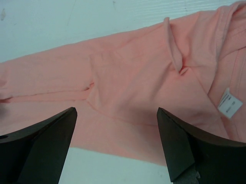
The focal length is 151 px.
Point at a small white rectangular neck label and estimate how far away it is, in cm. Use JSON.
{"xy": [230, 103], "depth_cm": 19.0}
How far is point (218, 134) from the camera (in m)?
0.210
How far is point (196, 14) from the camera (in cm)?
21.4
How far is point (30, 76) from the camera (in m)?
0.393
